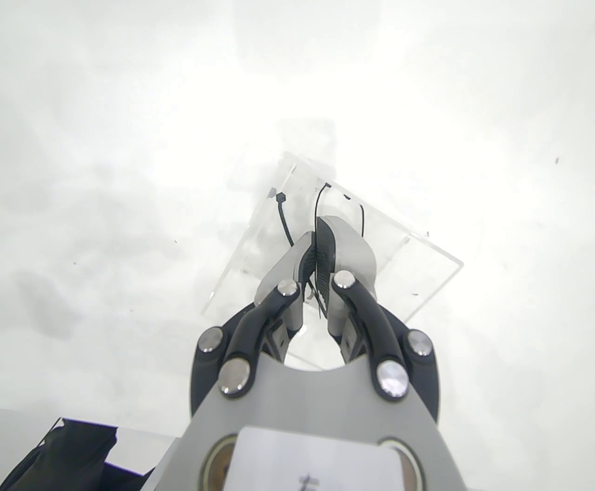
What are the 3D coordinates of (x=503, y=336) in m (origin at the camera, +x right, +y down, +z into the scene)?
(0.144, 0.082, 0.159)

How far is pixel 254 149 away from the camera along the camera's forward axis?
0.386 ft

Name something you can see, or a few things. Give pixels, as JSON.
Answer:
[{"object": "clear plate", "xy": [418, 265]}]

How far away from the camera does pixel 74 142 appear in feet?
0.39

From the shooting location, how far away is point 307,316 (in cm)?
15.7

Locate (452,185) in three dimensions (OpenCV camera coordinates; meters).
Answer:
(0.081, -0.026, 0.122)

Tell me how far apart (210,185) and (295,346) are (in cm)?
13.7

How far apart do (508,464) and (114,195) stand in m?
0.44

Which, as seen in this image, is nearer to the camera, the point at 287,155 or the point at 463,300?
the point at 287,155

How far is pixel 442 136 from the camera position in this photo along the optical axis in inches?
4.46

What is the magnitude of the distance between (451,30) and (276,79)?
0.09 m

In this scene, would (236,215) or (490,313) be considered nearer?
(236,215)

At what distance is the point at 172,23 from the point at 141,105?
42mm

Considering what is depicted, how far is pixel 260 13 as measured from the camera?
0.10 meters

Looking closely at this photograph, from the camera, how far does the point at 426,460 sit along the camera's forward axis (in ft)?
0.15

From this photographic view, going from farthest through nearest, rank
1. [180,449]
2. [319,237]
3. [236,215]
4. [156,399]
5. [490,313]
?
[156,399] → [490,313] → [236,215] → [319,237] → [180,449]

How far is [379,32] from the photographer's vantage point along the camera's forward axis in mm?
99

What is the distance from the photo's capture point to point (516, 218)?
0.419 feet
